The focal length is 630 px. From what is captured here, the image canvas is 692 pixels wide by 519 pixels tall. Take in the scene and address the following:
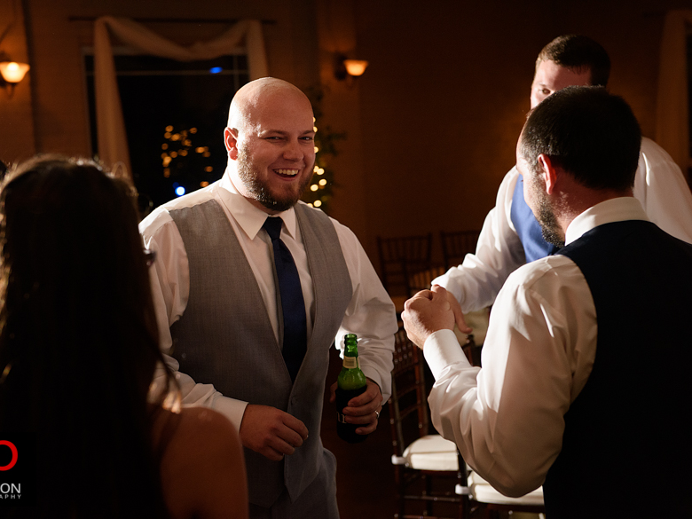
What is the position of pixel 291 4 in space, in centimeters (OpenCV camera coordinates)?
(-63, -292, 724)

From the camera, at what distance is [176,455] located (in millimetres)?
830

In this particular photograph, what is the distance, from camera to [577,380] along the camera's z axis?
1204 millimetres

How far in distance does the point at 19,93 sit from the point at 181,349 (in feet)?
18.3

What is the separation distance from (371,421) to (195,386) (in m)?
0.51

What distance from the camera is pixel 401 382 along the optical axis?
18.1ft

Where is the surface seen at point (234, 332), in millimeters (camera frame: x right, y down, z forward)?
(-287, 188, 1625)

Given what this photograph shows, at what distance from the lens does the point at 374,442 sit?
163 inches

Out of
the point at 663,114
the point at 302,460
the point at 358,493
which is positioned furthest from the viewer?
the point at 663,114

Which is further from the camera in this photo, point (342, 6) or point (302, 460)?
point (342, 6)

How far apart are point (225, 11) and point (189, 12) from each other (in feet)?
1.31

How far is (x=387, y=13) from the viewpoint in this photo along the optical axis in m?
7.73

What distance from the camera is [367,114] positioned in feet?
25.4

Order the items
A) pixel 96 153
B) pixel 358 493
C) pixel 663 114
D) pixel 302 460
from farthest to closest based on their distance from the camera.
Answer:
pixel 663 114
pixel 96 153
pixel 358 493
pixel 302 460

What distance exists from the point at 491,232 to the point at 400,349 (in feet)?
2.15

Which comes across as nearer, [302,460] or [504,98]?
[302,460]

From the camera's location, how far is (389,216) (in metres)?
7.92

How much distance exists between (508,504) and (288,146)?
4.84ft

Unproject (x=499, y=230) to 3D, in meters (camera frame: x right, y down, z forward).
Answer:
(0.56, -0.11, 2.32)

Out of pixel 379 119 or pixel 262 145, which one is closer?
pixel 262 145

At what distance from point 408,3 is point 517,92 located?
6.10 ft

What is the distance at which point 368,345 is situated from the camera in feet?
6.55

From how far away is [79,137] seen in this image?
654 centimetres
